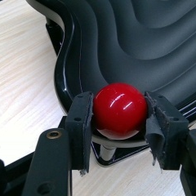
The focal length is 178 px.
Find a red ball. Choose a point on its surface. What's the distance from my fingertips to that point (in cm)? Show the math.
Where the fingertips would meet: at (118, 108), depth ≈ 11.2 cm
Red ball: at (119, 109), depth ≈ 9.0 cm
Ahead = object depth − fingertip depth = 9.0 − 11.2 = -2.2 cm
Right of the fingertips ≈ -0.2 cm
Down from the fingertips ≈ -0.1 cm
Straight-line distance = √(ahead² + right² + down²) = √((-2.2)² + (-0.2)² + (-0.1)²) = 2.2 cm
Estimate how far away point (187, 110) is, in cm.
11.9
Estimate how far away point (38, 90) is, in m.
0.265
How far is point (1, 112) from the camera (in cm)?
24.5
